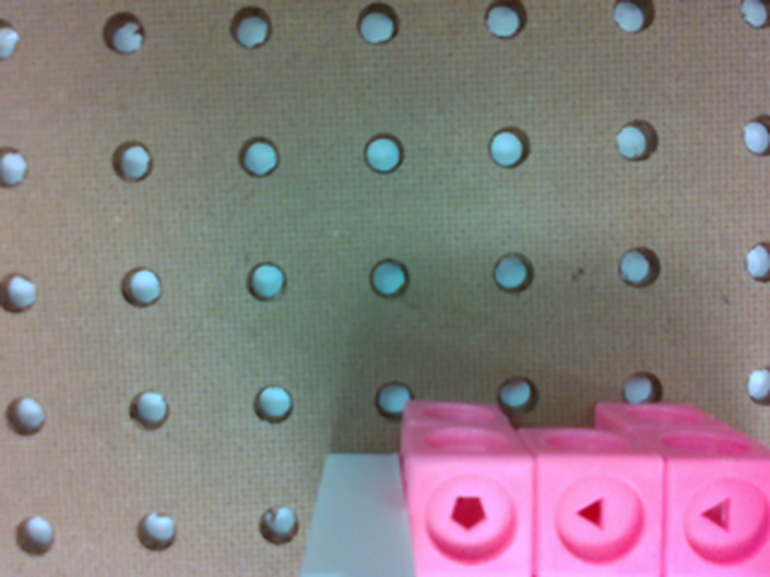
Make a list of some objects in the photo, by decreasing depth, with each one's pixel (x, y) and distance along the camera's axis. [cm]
- pink plastic cube: [607, 417], 14.2 cm
- pink plastic cube: [419, 412], 13.9 cm
- pink plastic cube: [718, 479], 11.3 cm
- pink plastic cube: [600, 501], 11.3 cm

